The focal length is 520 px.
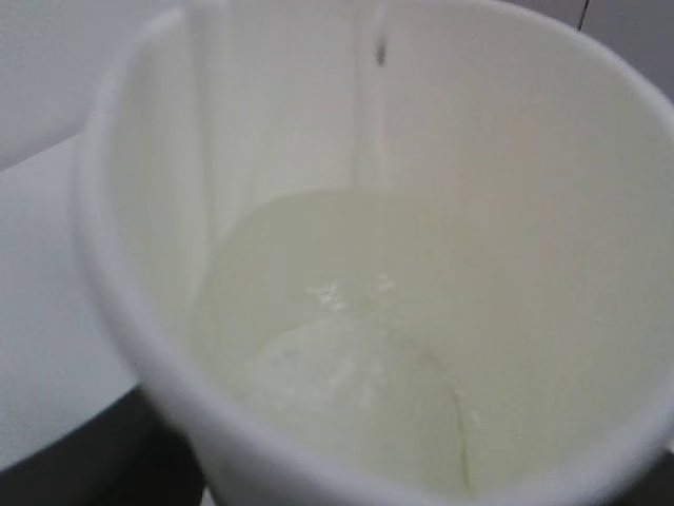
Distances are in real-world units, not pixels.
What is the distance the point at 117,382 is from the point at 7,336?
79 millimetres

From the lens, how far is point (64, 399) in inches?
10.51

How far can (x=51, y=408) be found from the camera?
0.861 ft

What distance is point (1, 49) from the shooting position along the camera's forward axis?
408 millimetres

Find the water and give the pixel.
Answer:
(347, 357)

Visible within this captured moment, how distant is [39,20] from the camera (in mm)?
421

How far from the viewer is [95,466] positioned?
0.07m

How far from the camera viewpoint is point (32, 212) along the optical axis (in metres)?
0.40

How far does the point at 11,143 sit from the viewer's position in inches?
17.60

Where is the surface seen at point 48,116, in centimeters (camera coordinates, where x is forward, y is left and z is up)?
(46.3, 25.5, 10.5)

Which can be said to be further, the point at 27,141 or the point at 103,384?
the point at 27,141

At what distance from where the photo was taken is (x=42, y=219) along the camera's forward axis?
1.271 feet

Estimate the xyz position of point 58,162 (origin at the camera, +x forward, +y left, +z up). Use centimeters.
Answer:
(45.2, 24.1, 6.3)

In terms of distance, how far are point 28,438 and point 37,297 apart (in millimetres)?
103

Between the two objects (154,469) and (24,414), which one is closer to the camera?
(154,469)

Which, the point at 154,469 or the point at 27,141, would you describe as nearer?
the point at 154,469

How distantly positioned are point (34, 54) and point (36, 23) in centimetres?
2.4

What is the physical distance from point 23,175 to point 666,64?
75.6 cm
